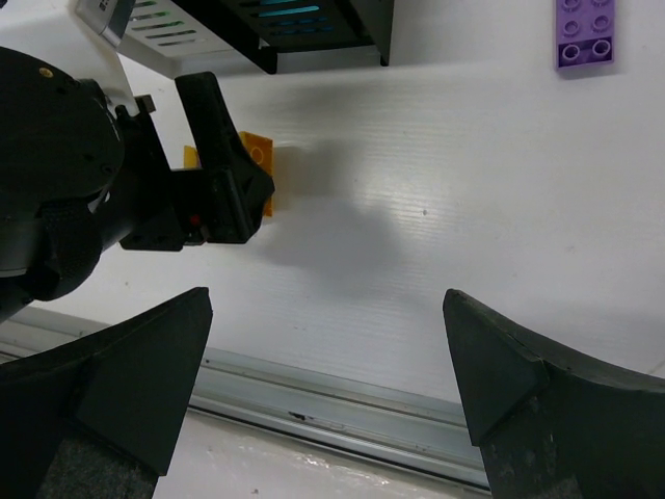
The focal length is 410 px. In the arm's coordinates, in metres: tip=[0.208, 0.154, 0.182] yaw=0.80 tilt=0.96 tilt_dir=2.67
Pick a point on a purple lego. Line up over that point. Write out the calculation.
Purple lego: pixel (585, 21)
Where the gripper would land: (423, 278)
Offset right in the picture: about 0.104 m
Offset up in the picture: about 0.163 m
Picture right, in the arm's axes = (cos(yaw), sin(yaw)) = (cos(0.80), sin(0.80)) = (0.697, 0.717)
Picture up, in the arm's axes = (-sin(yaw), cos(yaw)) = (-0.717, 0.697)
Move = offset right * picture right + offset up * picture up = 0.104 * (0.697, 0.717) + 0.163 * (-0.717, 0.697) = (-0.044, 0.188) m
Goal = tip + move = (0.208, 0.154) + (-0.044, 0.188) = (0.164, 0.342) m
Distance to move = sqrt((-0.044)^2 + 0.188^2) = 0.193 m
Already lined up (within 0.02 m)? 0.193 >= 0.02, so no
